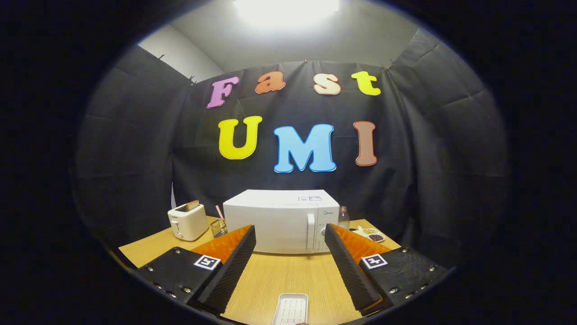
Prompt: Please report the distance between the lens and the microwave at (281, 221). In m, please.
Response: 0.443 metres

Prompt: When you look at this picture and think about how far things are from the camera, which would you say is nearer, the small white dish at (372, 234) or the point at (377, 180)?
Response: the small white dish at (372, 234)

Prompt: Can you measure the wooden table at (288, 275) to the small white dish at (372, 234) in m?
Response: 0.416 metres

